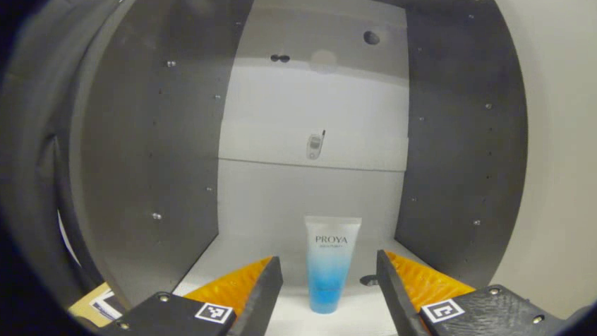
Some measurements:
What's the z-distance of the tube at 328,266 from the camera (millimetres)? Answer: 222
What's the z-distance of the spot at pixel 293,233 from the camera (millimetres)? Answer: 460
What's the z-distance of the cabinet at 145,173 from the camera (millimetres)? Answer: 188
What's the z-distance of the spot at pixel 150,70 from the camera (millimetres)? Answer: 162
